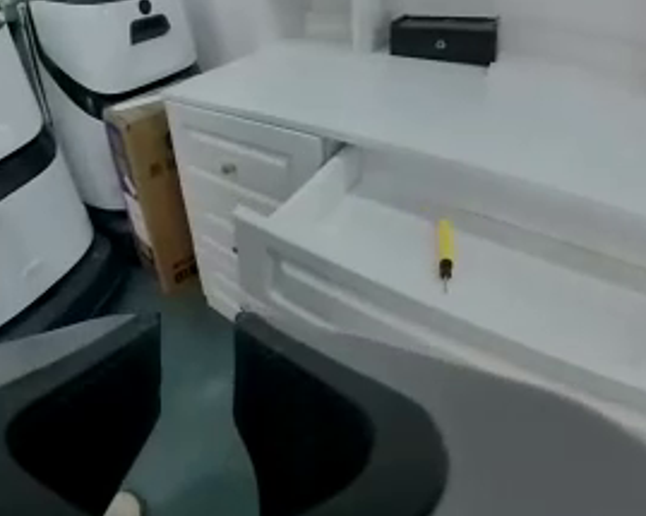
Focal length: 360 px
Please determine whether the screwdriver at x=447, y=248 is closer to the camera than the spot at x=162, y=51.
Yes.
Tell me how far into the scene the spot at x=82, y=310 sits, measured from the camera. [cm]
98.8 cm.
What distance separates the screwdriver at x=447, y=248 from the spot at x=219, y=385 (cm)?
75.6 cm.
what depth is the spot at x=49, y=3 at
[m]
0.667 m.
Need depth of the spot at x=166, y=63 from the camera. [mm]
988 mm.
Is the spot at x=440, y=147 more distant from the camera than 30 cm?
Yes.
